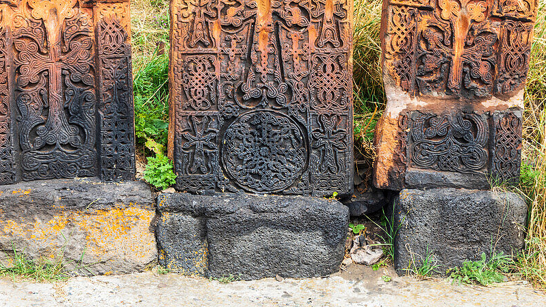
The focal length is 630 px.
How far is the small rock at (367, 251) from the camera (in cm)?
302.7
